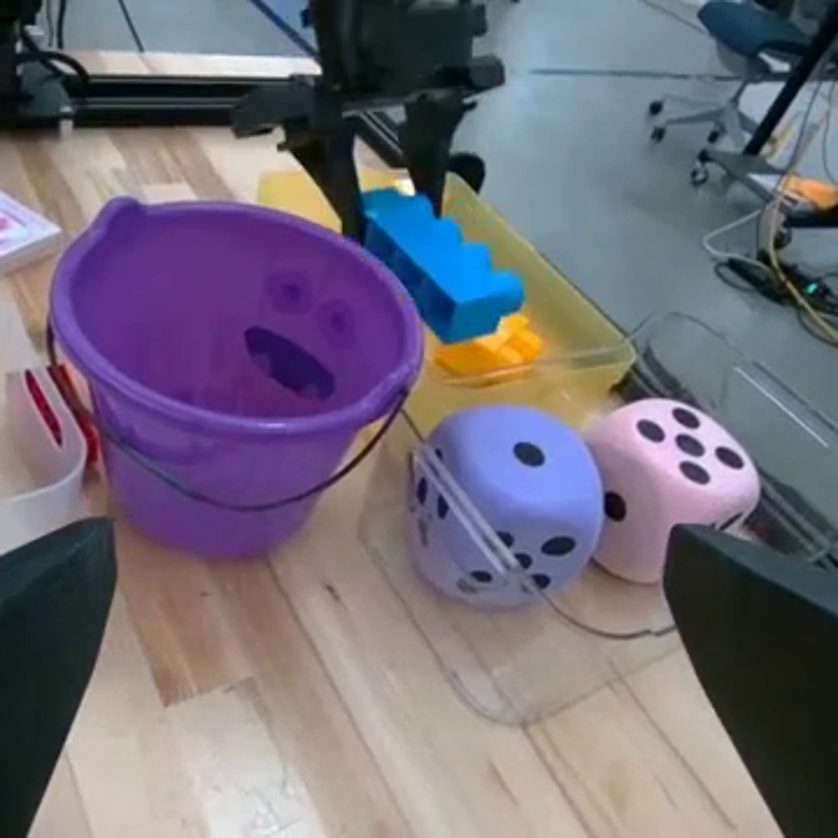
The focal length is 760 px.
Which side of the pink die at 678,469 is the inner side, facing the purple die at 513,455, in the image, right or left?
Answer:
left
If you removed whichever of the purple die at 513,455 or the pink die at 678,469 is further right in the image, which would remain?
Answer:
the purple die
